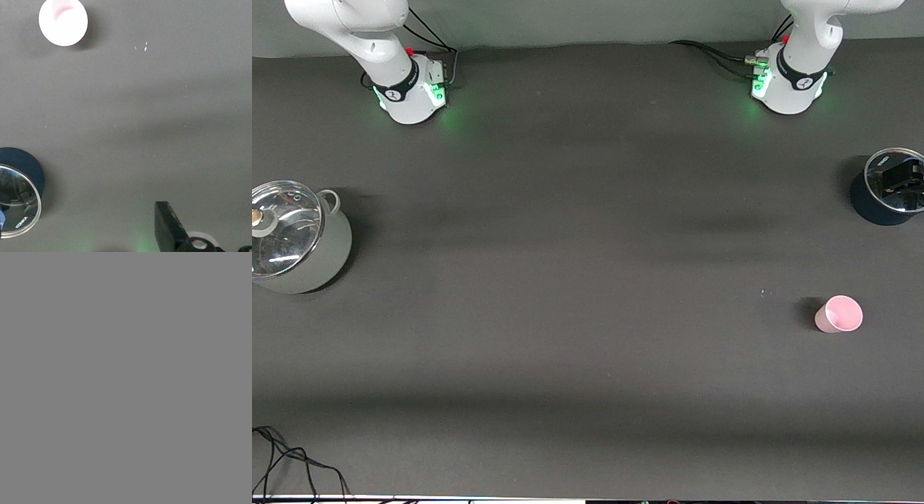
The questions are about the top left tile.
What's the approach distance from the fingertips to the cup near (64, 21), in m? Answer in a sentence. Projected onto the approach axis, the distance from the fingertips to the cup near (64, 21) comes to 0.314 m.
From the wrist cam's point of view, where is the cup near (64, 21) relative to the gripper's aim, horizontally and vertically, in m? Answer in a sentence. The end effector points straight at the cup near (64, 21) after shifting 0.043 m to the left and 0.205 m up.
